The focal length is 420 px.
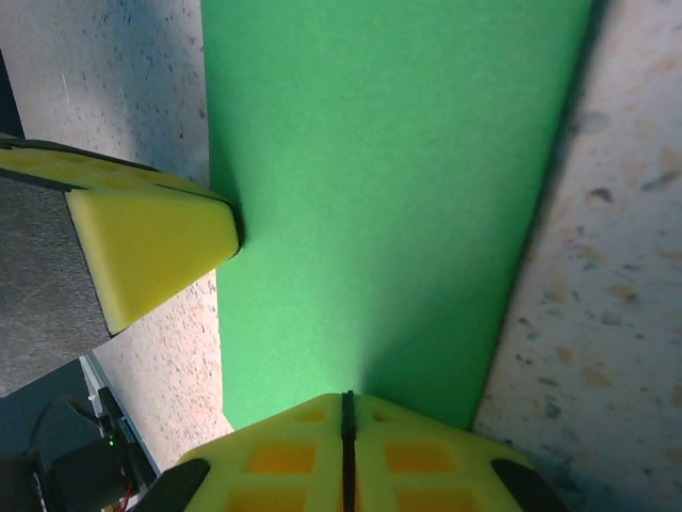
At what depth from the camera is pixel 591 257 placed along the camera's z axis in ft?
0.166

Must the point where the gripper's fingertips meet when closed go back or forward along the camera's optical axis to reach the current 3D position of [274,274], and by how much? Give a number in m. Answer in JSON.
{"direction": "forward", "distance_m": 0.018}

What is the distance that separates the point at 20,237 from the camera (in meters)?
0.089

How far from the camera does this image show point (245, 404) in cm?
15.1

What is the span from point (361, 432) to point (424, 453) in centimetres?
1.1

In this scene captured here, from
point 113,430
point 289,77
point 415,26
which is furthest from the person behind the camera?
point 113,430

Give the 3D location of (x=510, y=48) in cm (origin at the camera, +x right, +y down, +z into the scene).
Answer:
(2.1, -2.6, 5.1)

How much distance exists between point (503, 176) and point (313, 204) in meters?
0.044

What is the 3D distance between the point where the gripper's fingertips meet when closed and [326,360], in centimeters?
1.4

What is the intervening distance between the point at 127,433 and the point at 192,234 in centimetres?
39.5

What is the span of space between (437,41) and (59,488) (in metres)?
0.474

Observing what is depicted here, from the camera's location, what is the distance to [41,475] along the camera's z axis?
374mm

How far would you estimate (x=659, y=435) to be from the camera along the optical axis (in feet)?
0.163

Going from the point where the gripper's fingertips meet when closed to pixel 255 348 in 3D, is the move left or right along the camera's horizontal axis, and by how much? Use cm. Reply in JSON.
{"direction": "left", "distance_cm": 2.9}

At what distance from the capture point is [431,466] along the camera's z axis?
68 millimetres

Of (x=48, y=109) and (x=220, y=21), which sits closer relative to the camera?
(x=220, y=21)

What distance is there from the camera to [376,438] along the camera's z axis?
69 mm

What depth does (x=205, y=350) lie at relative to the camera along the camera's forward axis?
17.4 cm

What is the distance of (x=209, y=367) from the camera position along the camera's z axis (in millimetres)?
175

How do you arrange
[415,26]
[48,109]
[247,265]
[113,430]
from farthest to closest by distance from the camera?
[113,430] > [48,109] > [247,265] > [415,26]

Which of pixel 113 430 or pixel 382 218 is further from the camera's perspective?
pixel 113 430

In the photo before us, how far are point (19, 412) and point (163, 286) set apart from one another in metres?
0.737

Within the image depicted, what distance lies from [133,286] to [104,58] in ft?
0.456

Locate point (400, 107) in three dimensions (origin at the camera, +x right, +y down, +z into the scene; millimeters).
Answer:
(9, -24, 66)

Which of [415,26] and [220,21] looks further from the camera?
[220,21]

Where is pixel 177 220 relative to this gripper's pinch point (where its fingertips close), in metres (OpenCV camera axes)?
(-0.042, -0.045, 0.011)

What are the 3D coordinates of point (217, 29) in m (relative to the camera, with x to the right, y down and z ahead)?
(-0.031, -0.057, 0.103)
